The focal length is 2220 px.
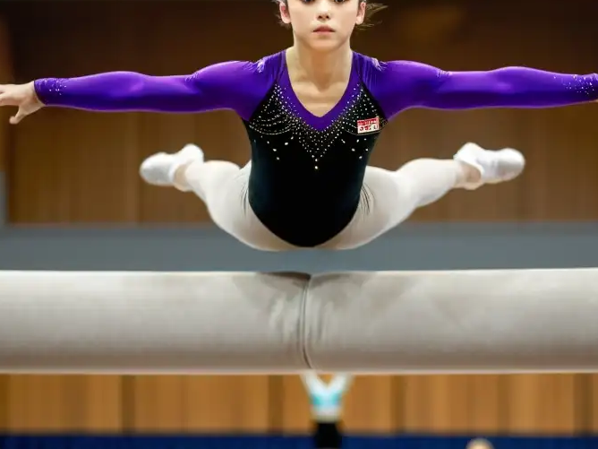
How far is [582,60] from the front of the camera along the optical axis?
23299 mm

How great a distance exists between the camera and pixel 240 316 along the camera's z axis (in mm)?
4751

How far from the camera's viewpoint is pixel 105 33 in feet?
78.3

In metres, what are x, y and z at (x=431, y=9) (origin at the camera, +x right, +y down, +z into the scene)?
(1.41, -2.29, 23.58)

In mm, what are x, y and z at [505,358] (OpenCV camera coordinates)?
(436, 284, 4676)

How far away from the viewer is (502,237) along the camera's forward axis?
19491mm

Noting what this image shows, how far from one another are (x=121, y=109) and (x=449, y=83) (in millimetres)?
743

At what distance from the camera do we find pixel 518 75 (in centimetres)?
494

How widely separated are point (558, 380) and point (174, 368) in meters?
16.8

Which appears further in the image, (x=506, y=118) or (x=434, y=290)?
(x=506, y=118)

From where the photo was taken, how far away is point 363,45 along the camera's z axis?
76.7ft

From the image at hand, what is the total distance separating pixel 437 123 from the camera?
78.1 feet

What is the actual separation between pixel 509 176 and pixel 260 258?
12.5m

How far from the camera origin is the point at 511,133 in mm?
23474

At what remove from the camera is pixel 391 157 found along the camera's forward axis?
23.9 m

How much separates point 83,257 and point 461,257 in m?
3.33

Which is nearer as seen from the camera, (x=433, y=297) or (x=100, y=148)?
(x=433, y=297)

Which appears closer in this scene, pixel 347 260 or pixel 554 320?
pixel 554 320

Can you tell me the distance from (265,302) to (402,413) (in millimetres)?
16853

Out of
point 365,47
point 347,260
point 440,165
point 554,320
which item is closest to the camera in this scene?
point 554,320

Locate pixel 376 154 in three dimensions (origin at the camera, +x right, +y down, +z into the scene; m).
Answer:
(0.83, -0.74, 23.62)

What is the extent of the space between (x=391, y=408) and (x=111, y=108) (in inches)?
661

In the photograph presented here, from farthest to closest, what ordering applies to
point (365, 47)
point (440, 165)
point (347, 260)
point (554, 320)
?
point (365, 47) → point (347, 260) → point (440, 165) → point (554, 320)
